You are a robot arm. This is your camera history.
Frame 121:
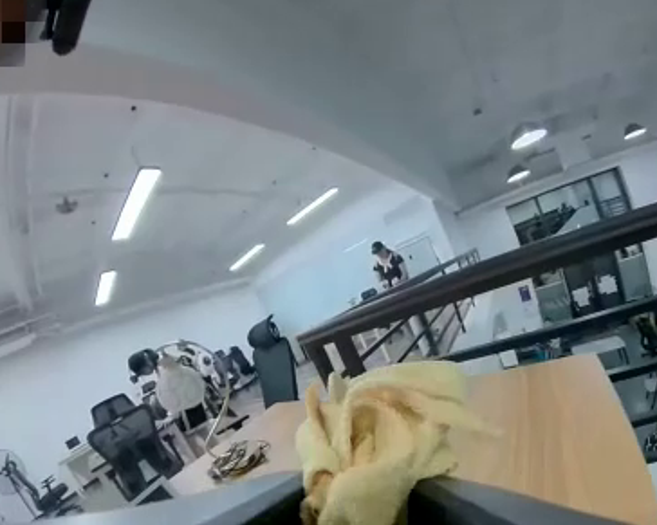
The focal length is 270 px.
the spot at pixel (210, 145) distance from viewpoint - 3.418 m
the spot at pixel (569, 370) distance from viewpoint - 0.412 m
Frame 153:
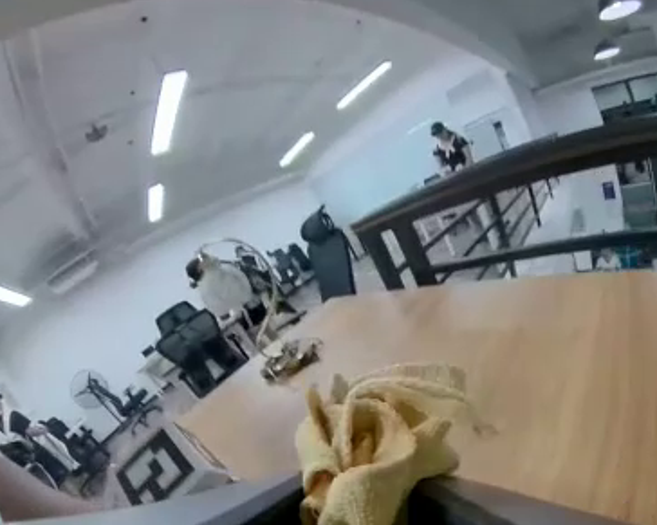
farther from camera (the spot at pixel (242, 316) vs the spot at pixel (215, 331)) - The spot at pixel (242, 316)
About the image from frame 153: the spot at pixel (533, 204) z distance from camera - 2.493 m
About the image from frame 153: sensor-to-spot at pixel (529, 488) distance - 0.155 m
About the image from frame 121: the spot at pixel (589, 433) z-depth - 0.236 m
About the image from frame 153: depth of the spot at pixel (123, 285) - 4.744 m
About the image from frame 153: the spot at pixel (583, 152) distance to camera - 0.411 m
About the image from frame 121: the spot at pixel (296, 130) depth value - 1.748 m
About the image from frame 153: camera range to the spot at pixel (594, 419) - 0.176 m
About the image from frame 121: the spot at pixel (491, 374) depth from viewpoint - 0.570 m
